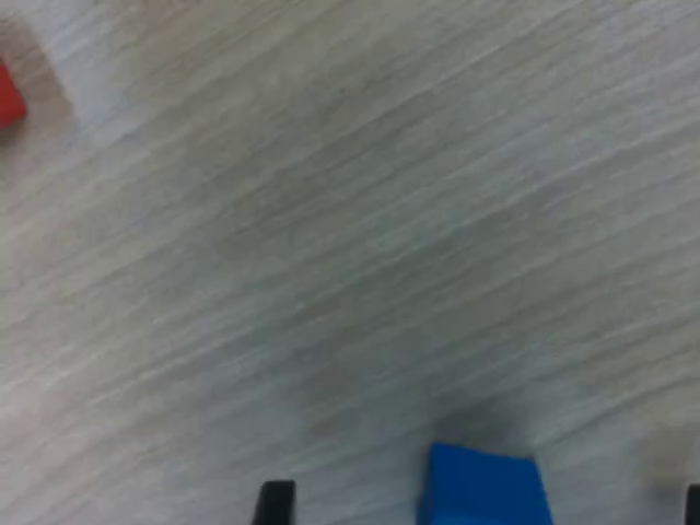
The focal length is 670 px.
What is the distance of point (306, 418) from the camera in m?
0.165

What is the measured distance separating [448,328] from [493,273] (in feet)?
0.054

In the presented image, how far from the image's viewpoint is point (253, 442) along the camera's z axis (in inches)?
6.64

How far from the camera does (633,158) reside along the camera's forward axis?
138 millimetres

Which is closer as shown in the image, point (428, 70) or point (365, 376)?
point (428, 70)

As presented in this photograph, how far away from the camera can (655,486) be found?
0.158 m

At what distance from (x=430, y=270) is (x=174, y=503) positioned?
0.304ft

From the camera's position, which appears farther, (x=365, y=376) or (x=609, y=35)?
(x=365, y=376)

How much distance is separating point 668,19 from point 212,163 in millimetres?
97

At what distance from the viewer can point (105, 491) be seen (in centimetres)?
17.8

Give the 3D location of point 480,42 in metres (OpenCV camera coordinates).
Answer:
(0.027, -0.045, 0.136)

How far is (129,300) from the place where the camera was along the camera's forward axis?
162mm

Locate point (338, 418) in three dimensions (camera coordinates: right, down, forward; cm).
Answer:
(-0.3, 3.8, 16.4)

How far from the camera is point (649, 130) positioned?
13.6 centimetres

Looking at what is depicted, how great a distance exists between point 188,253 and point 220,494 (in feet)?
0.213

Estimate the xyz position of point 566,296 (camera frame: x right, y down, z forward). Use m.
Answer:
(0.048, 0.007, 0.148)

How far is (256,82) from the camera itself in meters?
0.143

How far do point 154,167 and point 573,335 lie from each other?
10.1 centimetres

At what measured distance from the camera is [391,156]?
0.473 feet

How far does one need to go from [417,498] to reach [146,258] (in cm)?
8.8
